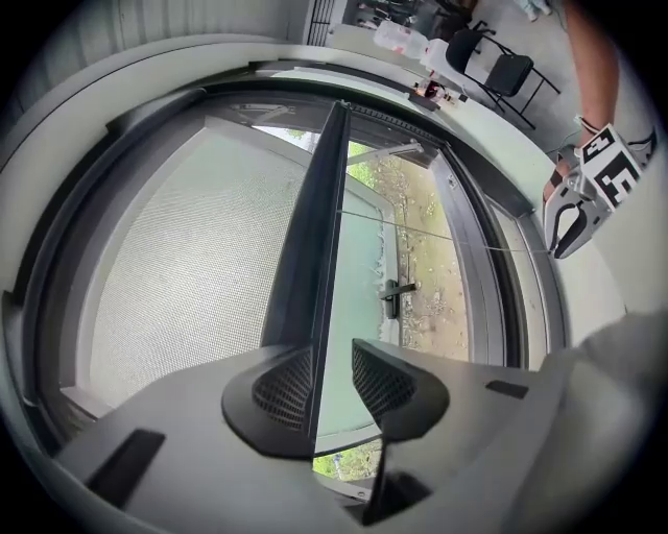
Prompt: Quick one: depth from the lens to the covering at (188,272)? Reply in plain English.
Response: Roughly 245 millimeters from the viewpoint.

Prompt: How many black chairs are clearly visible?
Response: There is one black folding chair clearly visible.

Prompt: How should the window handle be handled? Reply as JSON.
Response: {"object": "window handle", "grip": "close the jaws around the lever", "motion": "turn it gently without forcing it", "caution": "keep the gripper from hitting the glass"}

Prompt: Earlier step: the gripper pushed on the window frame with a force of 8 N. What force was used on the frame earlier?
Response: 8 N

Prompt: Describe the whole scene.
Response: A gripper's dark-padded jaws are in front of a window with an open pane and a dark upright frame. Greenery and bare ground show outside. At the top right are a black chair and a person's arm with another gripper bearing a black and white marker.

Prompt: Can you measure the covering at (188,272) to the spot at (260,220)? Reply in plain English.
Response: Straight line: 199 millimeters.

